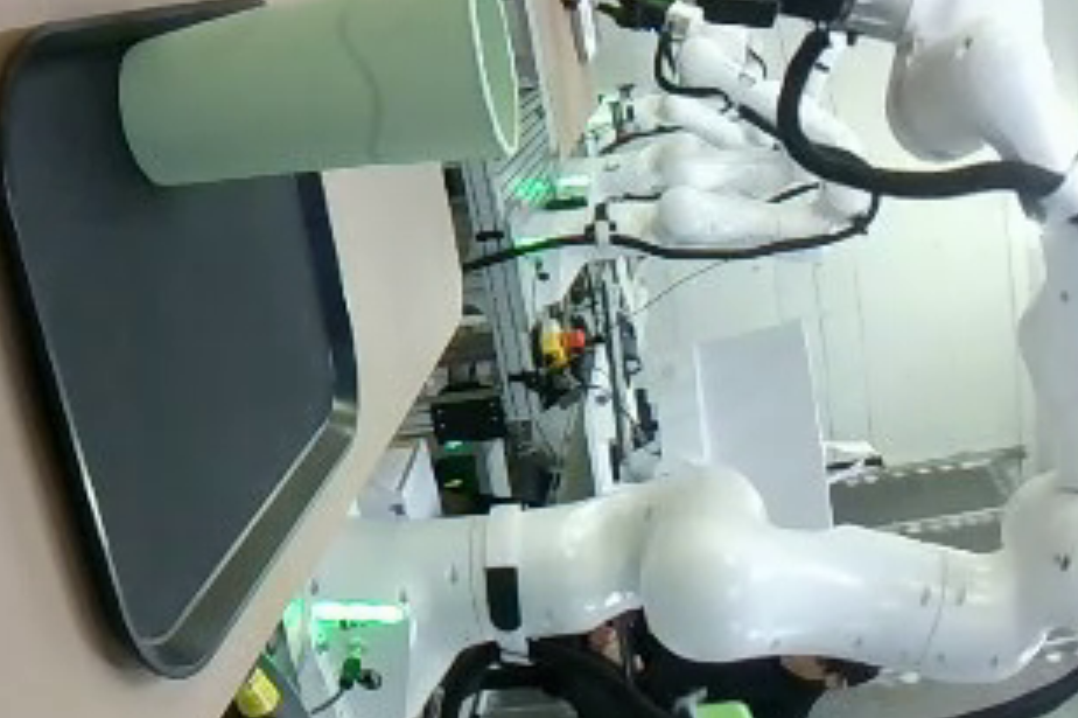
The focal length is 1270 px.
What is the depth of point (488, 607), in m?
1.02
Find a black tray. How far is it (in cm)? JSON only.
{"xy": [166, 401], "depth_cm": 53.8}
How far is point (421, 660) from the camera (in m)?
1.04
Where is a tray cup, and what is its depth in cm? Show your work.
Position in the image: (313, 78)
Opposite edges: (306, 1), (327, 168)
Size in pixels = √((327 − 306)² + (168 − 1)²) = 168 px
Physical size ≈ 6.8 cm
Depth = focal length × physical size ÷ size in pixels = 1270 × 6.8 ÷ 168 = 51.4 cm
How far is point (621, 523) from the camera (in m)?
1.01
